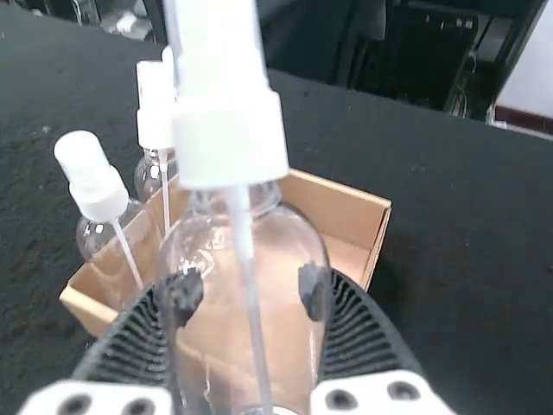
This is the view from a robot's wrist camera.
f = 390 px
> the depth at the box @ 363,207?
28.4 cm from the camera.
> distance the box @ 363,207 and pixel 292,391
Roughly 19.5 cm.
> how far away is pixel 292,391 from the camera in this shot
I'd say 10.4 cm.
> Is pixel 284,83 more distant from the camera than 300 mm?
yes
